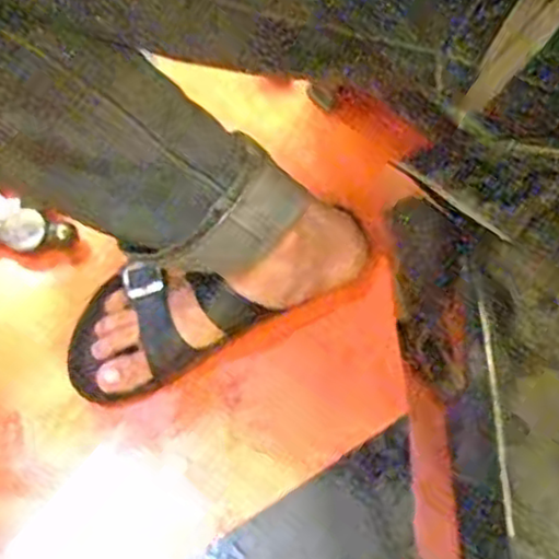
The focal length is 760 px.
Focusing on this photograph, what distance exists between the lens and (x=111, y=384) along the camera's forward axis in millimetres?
635

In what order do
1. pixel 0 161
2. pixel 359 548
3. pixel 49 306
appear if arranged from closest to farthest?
pixel 0 161
pixel 359 548
pixel 49 306

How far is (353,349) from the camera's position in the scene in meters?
0.66

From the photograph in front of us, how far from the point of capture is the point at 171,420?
653 millimetres

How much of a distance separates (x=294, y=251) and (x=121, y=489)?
24.2 cm

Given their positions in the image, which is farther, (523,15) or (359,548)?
(359,548)

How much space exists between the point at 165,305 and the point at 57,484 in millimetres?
168

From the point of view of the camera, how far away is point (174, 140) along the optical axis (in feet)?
1.78

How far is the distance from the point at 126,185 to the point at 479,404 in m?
0.34

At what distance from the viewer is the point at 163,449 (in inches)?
25.42

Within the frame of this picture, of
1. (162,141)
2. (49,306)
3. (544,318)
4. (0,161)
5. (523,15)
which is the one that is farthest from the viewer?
(49,306)

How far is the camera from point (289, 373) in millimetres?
664

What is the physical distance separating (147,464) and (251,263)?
198 mm

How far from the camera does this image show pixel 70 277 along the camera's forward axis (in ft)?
2.39

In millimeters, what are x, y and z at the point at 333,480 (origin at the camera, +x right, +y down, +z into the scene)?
(45, 165, 633)

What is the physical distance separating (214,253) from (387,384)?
0.20m

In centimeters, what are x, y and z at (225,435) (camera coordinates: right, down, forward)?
(-4.5, 13.1, 65.1)

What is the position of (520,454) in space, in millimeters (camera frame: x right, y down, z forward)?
(79, 58, 250)

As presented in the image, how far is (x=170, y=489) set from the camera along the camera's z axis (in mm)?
636

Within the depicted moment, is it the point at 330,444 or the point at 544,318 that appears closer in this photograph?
the point at 544,318

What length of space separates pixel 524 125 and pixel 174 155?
0.810 ft

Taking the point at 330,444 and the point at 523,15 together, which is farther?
the point at 330,444

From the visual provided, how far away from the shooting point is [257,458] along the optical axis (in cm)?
64.6
